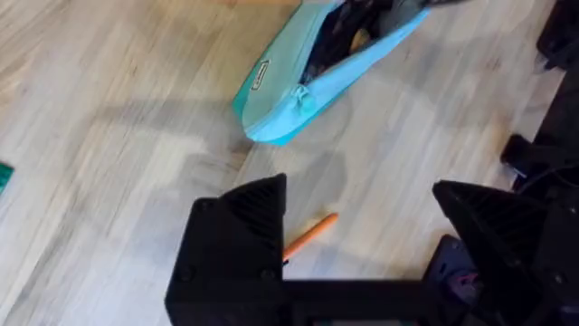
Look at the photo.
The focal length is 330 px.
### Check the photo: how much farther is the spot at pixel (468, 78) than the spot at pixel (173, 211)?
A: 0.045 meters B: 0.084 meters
B

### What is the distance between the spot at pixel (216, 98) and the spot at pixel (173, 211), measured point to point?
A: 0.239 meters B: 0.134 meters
B

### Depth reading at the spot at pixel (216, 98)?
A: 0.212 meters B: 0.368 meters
B

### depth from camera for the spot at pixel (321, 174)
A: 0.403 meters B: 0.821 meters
A

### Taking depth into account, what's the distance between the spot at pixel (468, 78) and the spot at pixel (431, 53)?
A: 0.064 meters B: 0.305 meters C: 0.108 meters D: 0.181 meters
A

